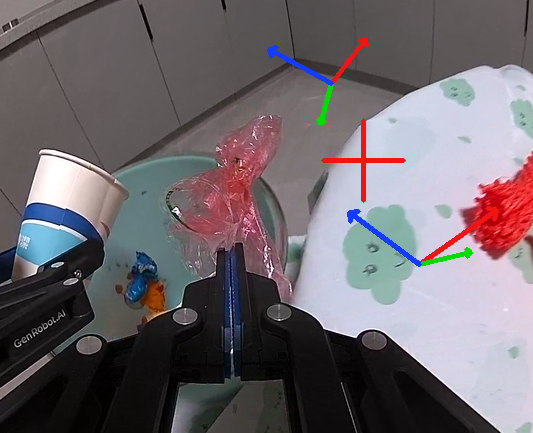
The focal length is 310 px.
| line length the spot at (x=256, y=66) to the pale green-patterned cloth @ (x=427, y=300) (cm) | 154.6 |
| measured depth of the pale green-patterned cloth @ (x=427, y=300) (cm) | 14.8 |
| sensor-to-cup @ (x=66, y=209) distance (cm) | 14.9 |
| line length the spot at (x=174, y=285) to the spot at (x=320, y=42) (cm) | 152.7 |
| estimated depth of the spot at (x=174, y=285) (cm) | 37.7 |
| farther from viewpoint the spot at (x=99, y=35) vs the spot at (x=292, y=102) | spot at (x=292, y=102) |
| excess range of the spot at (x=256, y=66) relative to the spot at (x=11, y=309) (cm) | 137.2 |
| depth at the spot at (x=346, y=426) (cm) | 4.8 |
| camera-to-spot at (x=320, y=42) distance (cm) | 144.4 |
